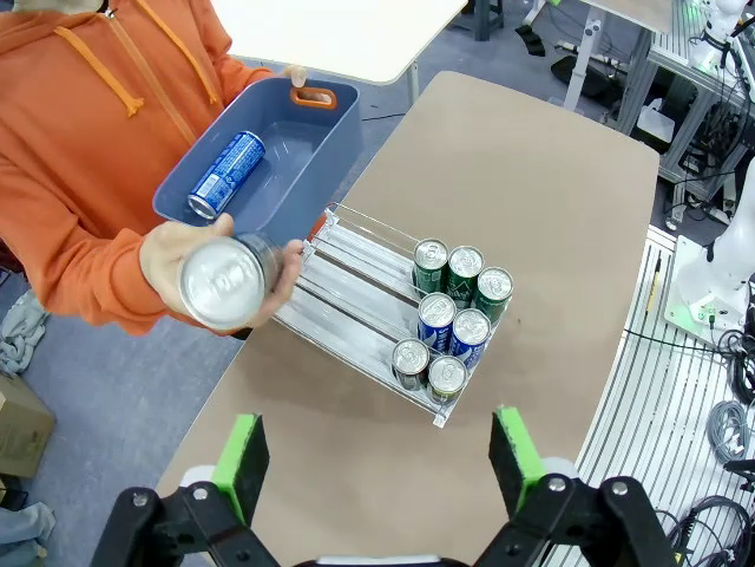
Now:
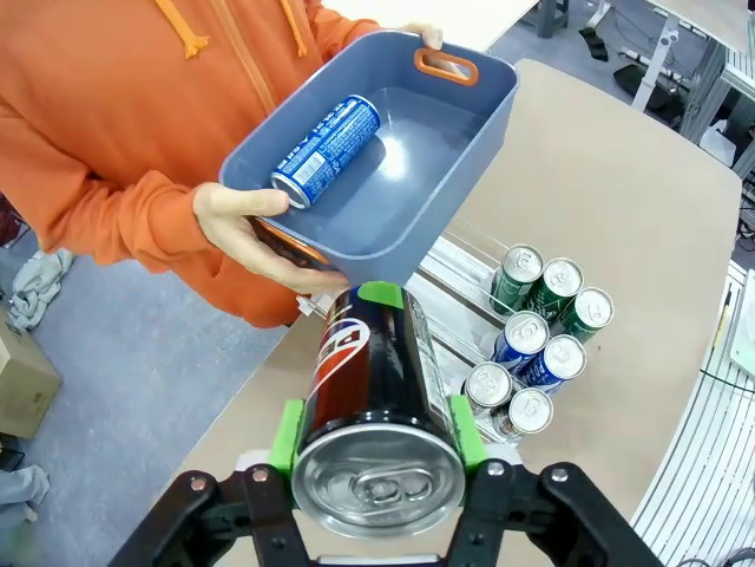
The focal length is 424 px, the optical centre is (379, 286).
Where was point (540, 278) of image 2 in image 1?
[446, 264]
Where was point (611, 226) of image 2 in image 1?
[525, 213]
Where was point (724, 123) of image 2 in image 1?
[660, 101]
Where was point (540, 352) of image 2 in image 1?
[450, 325]
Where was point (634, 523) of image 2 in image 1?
[585, 480]
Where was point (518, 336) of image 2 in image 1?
[430, 314]
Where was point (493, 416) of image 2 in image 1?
[424, 385]
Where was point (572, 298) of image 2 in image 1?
[476, 277]
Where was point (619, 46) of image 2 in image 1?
[556, 40]
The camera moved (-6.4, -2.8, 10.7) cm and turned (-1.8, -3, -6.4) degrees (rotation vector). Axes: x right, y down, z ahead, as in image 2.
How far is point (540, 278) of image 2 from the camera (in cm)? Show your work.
In image 1: (446, 264)
Lens distortion: too large to triangulate
Estimated depth ≈ 49.9 cm
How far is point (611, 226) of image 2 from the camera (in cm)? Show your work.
In image 1: (525, 213)
Lens distortion: too large to triangulate
Estimated depth ≈ 66.5 cm
